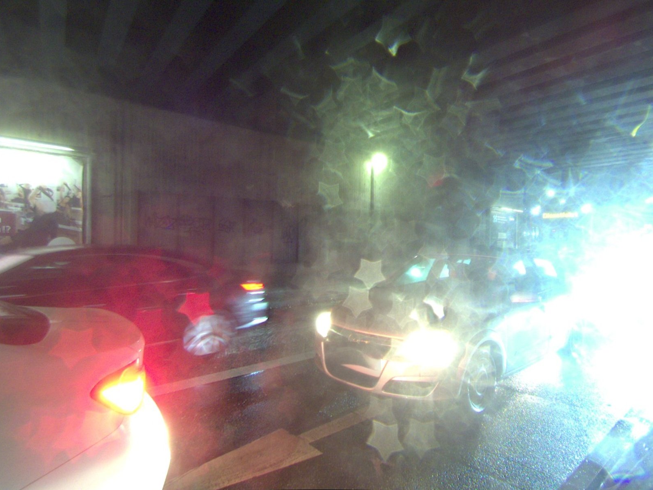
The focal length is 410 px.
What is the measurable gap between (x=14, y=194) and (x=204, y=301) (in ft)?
21.4

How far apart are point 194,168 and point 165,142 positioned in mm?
1016

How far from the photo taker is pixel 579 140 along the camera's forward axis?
15525mm

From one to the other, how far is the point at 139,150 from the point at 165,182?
3.23 ft

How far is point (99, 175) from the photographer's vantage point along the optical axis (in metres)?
9.86

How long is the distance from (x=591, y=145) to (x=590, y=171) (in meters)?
7.18

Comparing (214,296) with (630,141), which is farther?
(630,141)

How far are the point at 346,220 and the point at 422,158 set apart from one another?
20.0ft

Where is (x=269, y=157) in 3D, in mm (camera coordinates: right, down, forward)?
(-1859, -2775, 13245)

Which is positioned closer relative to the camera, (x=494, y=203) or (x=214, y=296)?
(x=214, y=296)

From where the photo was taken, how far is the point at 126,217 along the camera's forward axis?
34.0 ft

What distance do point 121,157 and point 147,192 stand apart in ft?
3.37

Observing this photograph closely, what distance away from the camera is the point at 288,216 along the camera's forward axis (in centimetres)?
1377

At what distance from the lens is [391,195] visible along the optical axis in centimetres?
1751

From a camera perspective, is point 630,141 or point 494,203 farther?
point 494,203

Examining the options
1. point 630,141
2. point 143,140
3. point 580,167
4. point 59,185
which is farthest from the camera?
point 580,167

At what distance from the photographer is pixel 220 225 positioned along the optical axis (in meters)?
12.0

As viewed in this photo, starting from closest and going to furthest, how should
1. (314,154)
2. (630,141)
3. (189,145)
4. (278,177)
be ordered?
(189,145), (278,177), (314,154), (630,141)

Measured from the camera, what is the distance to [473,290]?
5.23 metres

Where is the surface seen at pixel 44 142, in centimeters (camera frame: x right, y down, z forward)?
(-598, -209, 853)

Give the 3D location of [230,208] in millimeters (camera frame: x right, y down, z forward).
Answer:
(-2915, -1058, 12279)

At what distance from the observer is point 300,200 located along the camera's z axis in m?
14.1

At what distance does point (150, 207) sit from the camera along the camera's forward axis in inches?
421
